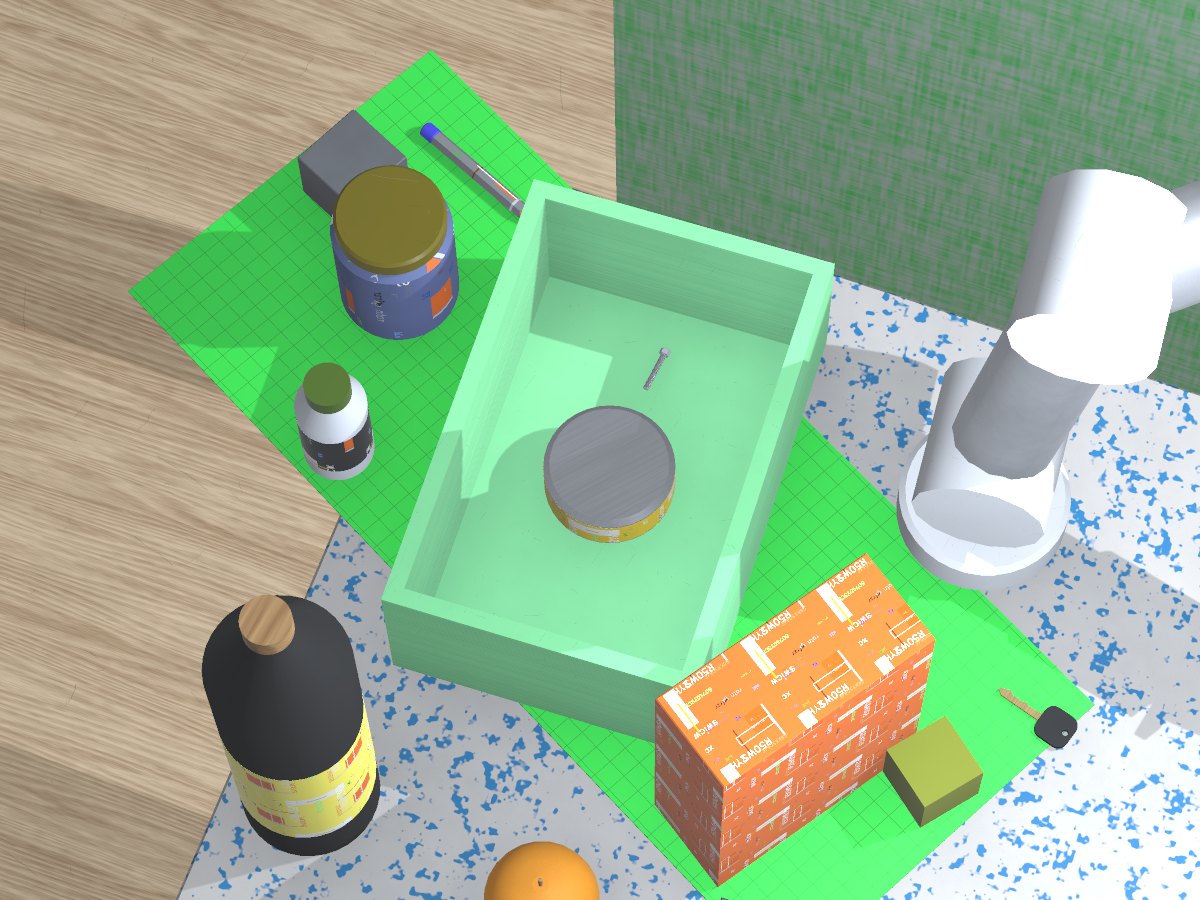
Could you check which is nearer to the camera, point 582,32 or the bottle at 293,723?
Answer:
bottle at 293,723
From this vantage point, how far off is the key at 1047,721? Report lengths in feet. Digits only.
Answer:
8.0
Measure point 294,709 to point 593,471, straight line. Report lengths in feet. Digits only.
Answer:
1.2
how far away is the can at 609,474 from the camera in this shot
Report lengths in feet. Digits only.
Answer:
8.1
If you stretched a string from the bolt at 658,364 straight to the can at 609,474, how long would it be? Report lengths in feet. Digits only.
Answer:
0.3
